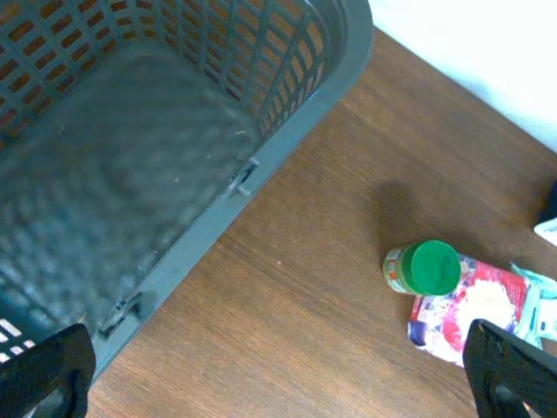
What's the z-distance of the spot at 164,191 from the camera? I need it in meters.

0.466 m.

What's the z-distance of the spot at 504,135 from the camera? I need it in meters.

0.594 m.

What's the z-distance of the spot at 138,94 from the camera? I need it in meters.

0.480 m.

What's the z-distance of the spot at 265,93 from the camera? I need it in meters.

0.424 m.

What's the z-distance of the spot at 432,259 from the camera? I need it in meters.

0.448 m.

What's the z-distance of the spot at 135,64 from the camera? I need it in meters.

0.486 m.

